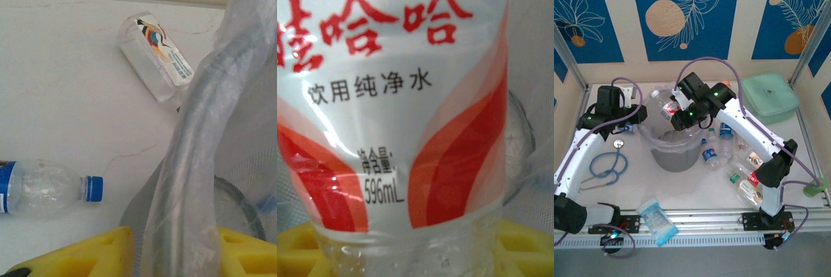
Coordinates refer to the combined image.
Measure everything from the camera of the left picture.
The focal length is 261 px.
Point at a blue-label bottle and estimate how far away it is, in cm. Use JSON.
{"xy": [18, 194], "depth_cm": 26.4}
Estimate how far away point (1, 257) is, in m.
0.282
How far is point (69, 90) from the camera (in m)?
0.373
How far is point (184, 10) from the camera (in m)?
0.505
